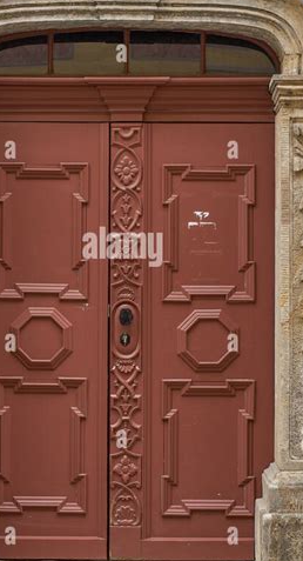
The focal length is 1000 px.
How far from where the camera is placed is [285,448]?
17.6ft

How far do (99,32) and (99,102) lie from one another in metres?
0.40

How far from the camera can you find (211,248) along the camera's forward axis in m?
5.62

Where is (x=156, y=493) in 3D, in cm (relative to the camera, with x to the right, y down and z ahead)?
(3, 119, 560)

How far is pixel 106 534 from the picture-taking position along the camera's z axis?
5564 mm

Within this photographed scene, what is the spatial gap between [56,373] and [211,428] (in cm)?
92

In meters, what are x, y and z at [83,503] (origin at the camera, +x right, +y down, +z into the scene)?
(-0.38, 1.25, 5.57)

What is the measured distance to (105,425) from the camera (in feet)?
18.3

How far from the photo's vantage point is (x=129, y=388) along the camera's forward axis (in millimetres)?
5596

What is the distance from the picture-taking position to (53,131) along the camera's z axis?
561 cm

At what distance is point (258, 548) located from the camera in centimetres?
536

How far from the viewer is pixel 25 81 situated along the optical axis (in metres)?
5.57

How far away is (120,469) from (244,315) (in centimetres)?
111

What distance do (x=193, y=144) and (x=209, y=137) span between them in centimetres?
10

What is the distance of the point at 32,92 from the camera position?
5.59 m

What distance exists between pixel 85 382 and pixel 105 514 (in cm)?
74

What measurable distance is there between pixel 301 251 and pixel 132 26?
1537mm

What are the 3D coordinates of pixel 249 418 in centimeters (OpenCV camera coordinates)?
(55, 76, 558)
